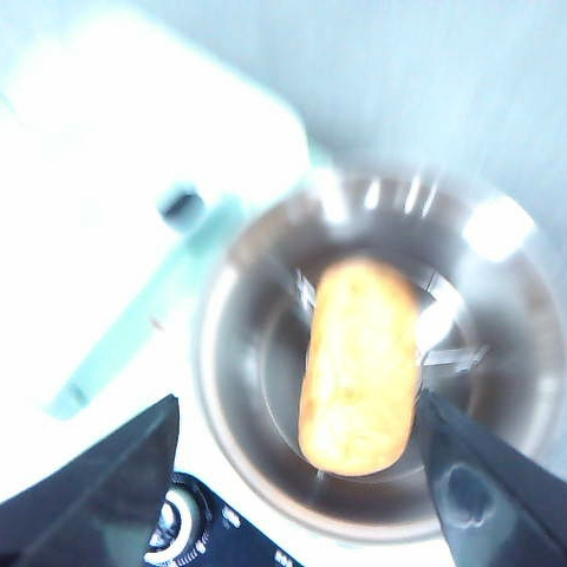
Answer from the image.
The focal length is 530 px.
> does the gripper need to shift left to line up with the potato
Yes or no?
No
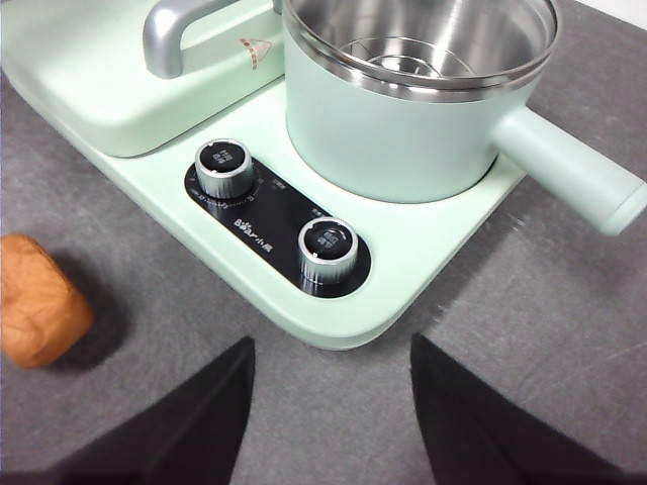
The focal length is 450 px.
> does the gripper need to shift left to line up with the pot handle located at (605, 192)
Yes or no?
No
